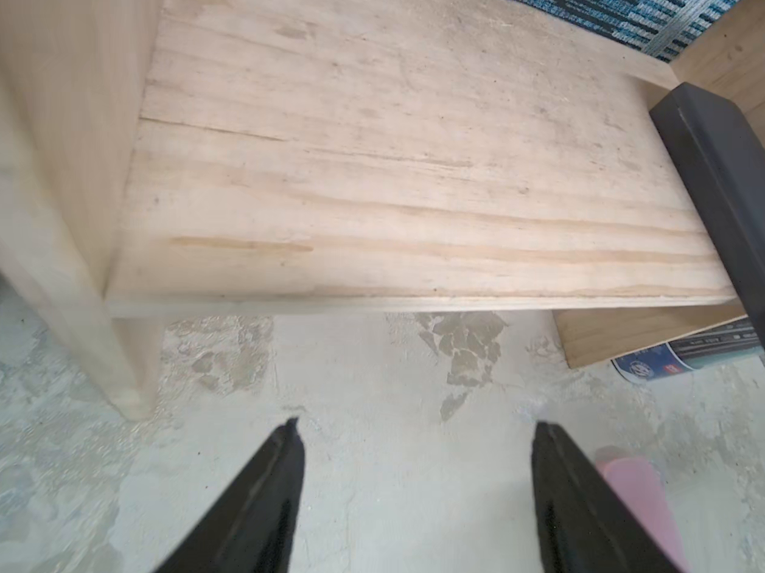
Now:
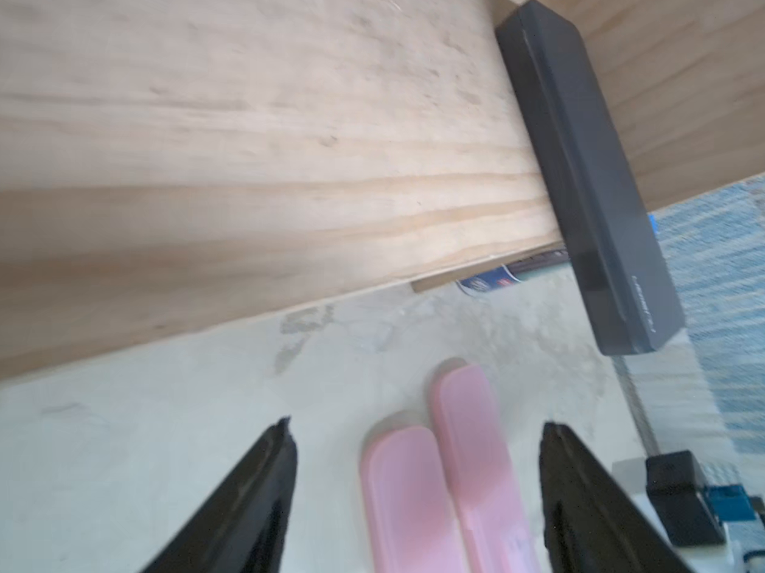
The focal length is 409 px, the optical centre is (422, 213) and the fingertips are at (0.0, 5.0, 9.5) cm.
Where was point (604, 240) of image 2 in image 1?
out of view
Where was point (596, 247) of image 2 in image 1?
out of view
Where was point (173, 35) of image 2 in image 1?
[432, 123]
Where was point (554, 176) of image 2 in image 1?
[723, 233]
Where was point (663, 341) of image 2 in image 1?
out of view
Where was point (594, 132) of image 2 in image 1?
out of view
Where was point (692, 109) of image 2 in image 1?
out of view
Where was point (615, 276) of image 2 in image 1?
out of view
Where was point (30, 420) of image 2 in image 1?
[275, 411]
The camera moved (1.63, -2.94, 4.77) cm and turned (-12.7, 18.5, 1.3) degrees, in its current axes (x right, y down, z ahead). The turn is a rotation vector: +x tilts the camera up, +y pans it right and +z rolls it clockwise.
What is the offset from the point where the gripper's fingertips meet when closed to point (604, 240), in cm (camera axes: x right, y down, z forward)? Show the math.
Same point in image 1: out of view, so can't triangulate
Estimated depth ≈ 21.9 cm
Right of the camera = (x - centre x) × depth / focal length = (604 - 422) × 21.9 / 409 = 9.7 cm
Down from the camera = (y - centre y) × depth / focal length = (240 - 213) × 21.9 / 409 = 1.4 cm
Offset = (right, down, depth) - fingertips = (9.7, 1.4, 21.9) - (0.0, 5.0, 9.5) = (9.7, -3.6, 12.4) cm
If I closed now, would that point be between the fingertips? no
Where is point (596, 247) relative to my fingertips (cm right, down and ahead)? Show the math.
Same point in image 1: out of view, so can't triangulate
Estimated depth ≈ 22.0 cm
Right of the camera = (x - centre x) × depth / focal length = (596 - 422) × 22.0 / 409 = 9.4 cm
Down from the camera = (y - centre y) × depth / focal length = (247 - 213) × 22.0 / 409 = 1.8 cm
Offset = (right, down, depth) - fingertips = (9.4, 1.8, 22.0) - (0.0, 5.0, 9.5) = (9.4, -3.2, 12.5) cm
If I closed now, would that point be between the fingertips? no
